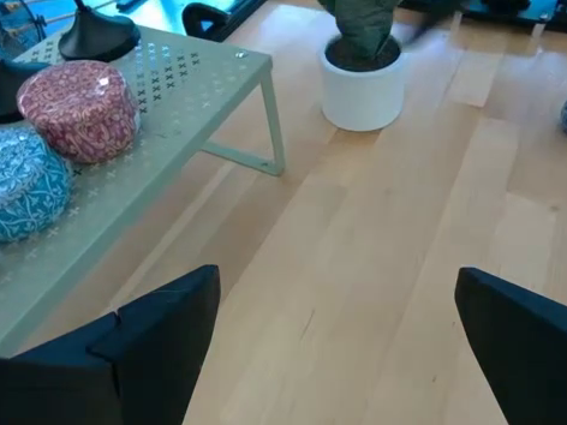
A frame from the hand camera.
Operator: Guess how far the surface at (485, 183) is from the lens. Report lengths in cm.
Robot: about 37.8 cm
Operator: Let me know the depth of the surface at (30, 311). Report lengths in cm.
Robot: about 19.8 cm
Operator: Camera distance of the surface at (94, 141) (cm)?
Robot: about 23.8 cm
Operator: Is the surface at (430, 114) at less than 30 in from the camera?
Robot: yes
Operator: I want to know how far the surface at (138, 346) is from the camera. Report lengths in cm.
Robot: about 6.7 cm
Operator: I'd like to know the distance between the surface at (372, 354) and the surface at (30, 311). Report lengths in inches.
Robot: about 8.9 in
